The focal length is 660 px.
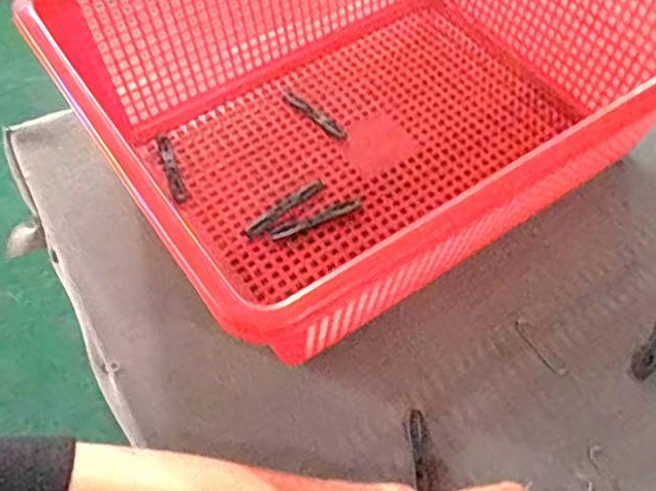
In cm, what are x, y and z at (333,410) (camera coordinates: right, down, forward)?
(0.4, 10.1, 39.9)

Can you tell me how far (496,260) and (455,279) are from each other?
0.035 meters

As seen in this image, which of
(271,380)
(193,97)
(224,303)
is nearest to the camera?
(224,303)

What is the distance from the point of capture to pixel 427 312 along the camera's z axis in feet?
1.416

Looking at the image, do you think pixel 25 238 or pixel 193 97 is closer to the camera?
pixel 25 238

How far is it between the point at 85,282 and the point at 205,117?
16.6 centimetres

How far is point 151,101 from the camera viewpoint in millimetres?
524

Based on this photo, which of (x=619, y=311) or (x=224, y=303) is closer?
(x=224, y=303)

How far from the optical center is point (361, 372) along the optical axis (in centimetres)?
41.2

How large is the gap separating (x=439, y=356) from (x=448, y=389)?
0.022 meters

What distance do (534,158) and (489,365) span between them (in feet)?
0.462

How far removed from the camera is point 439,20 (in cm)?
60.5

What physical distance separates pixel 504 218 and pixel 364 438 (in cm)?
17.9

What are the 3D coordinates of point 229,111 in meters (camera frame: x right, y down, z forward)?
(-0.080, -0.109, 0.544)

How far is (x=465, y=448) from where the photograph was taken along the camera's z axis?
0.387 meters

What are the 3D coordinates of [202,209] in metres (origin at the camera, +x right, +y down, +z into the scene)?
(-0.092, -0.026, 0.487)

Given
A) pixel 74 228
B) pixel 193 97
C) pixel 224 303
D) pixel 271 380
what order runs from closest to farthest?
pixel 224 303 → pixel 271 380 → pixel 74 228 → pixel 193 97

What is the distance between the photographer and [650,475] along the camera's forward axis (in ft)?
1.230

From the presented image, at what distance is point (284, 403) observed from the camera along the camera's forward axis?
40.2 cm

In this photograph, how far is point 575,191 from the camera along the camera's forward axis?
0.486 metres

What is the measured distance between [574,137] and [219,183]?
26.4 cm

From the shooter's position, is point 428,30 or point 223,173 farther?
point 428,30

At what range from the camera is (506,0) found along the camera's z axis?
1.906ft
